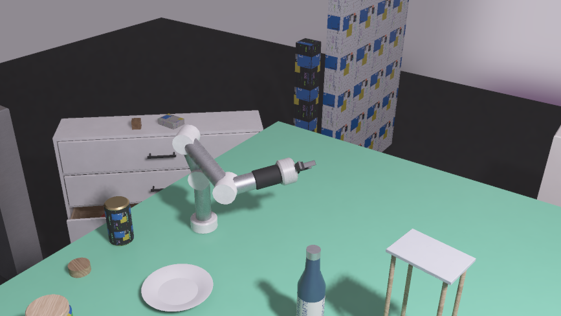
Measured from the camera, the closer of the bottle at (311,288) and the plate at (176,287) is the bottle.
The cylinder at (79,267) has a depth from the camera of 1.4 m.
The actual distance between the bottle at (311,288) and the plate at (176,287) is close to 0.4 m.
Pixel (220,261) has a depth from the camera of 1.5 m.
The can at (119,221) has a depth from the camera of 1.5 m.
